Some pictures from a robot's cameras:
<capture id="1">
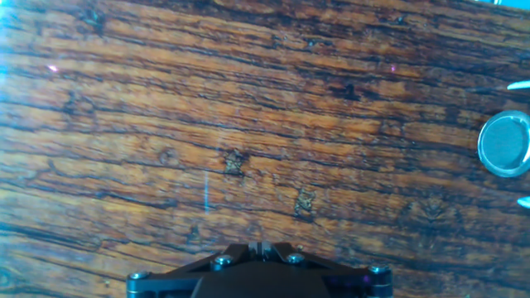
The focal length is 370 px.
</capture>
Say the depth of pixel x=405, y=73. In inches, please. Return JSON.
{"estimate_in": 13.8}

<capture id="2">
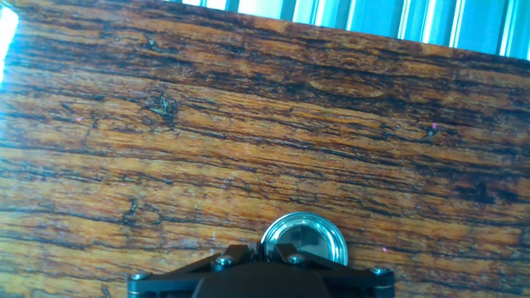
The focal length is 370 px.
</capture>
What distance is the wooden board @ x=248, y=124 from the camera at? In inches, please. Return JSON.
{"estimate_in": 10.7}

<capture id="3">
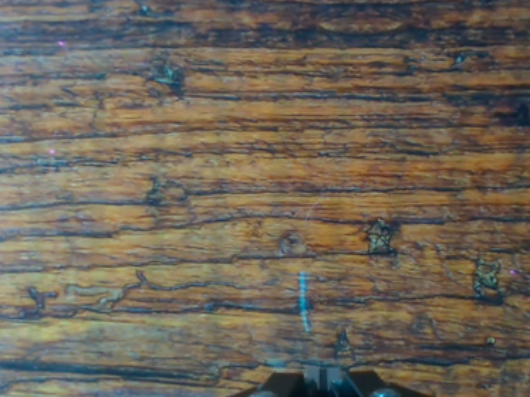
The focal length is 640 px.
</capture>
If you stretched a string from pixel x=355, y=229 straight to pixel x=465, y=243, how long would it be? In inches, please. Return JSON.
{"estimate_in": 3.0}

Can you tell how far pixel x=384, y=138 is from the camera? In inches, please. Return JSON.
{"estimate_in": 16.8}

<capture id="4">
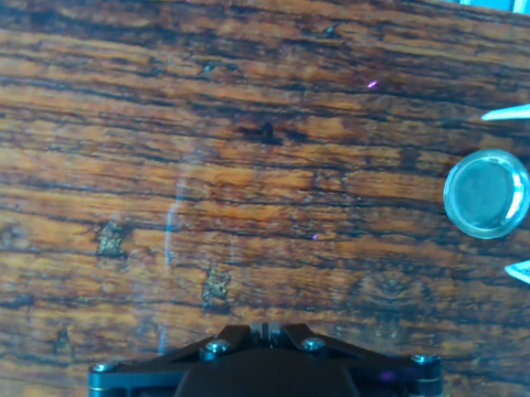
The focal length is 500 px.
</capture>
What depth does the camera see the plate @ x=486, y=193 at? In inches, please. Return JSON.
{"estimate_in": 13.8}

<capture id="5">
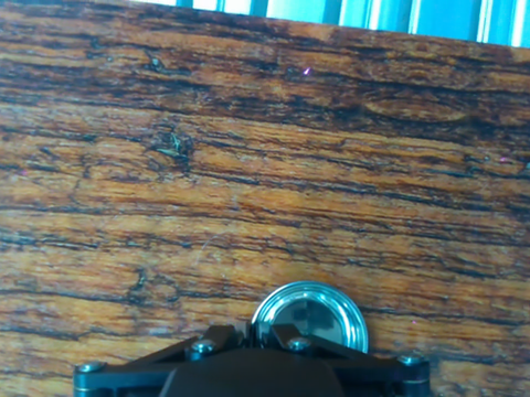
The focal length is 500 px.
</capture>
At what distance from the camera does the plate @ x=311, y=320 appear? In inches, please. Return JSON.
{"estimate_in": 9.8}

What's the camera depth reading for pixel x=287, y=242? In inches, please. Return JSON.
{"estimate_in": 10.7}

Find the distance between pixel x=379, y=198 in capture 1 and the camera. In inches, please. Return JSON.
{"estimate_in": 14.2}

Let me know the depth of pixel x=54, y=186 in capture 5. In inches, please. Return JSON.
{"estimate_in": 10.5}

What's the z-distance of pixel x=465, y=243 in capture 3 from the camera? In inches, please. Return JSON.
{"estimate_in": 16.7}

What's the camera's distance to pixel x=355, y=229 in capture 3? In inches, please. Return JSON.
{"estimate_in": 17.0}

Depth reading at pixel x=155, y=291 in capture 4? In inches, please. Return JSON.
{"estimate_in": 13.5}

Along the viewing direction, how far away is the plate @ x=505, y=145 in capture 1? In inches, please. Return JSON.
{"estimate_in": 14.1}

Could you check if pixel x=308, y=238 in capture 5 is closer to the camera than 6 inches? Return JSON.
{"estimate": false}

